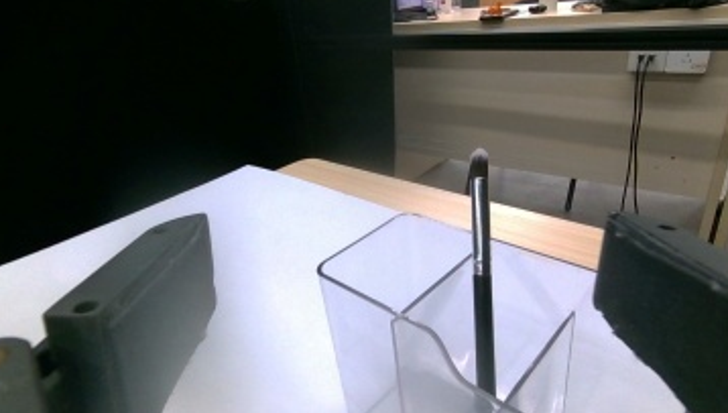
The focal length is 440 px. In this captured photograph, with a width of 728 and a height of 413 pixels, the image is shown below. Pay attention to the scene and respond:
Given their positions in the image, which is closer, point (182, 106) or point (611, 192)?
point (182, 106)

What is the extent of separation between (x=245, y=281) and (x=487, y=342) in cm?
23.3

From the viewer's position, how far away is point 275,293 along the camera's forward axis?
1.100 feet

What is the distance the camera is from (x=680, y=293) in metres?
0.075

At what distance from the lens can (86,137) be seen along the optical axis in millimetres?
1142

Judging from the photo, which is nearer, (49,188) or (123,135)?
(49,188)

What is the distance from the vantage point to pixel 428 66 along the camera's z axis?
1.578 metres

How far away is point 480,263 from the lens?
177 mm

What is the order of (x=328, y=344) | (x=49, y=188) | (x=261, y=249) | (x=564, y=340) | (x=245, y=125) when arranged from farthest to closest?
(x=245, y=125) → (x=49, y=188) → (x=261, y=249) → (x=328, y=344) → (x=564, y=340)

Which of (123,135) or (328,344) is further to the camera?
(123,135)

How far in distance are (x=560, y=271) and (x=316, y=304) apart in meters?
0.193

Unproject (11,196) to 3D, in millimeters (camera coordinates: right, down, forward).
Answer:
(-842, -24, 1046)

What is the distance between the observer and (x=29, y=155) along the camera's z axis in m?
1.056

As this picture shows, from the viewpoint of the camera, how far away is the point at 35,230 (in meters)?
1.099

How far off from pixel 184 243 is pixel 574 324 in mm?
148

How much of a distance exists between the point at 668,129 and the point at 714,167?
155 mm

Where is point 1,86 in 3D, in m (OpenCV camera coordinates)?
(-0.820, -0.271, 0.989)

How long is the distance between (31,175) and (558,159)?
4.866 ft

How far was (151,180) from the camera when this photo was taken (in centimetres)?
129.7

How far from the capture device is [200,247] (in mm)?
85

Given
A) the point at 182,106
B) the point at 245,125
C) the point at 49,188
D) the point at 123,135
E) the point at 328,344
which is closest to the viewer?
the point at 328,344

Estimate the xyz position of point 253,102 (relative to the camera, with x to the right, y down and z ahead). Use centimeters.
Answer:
(-37.5, -35.1, 149.5)

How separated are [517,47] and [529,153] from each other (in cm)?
54.4
